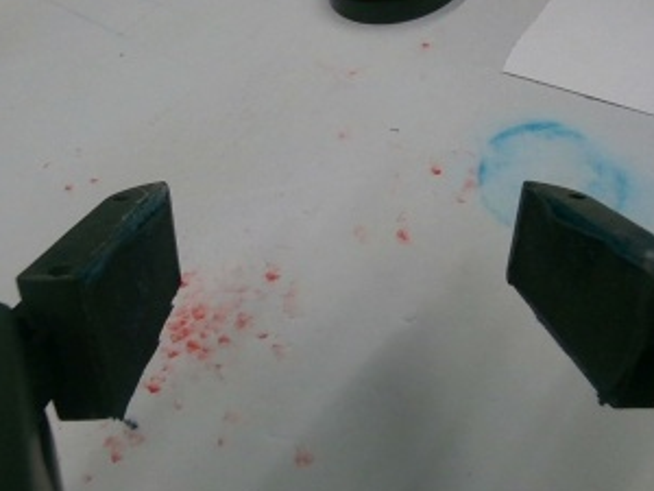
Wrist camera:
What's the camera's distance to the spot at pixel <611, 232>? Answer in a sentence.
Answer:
Along the camera's viewing axis, the spot at pixel <611, 232> is 0.083 m out.
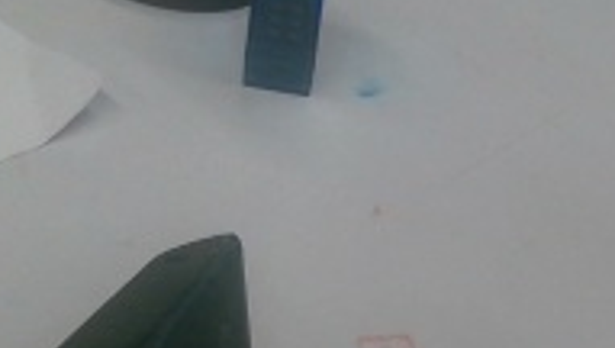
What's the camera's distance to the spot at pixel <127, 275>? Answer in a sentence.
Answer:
Along the camera's viewing axis, the spot at pixel <127, 275> is 0.166 m out.
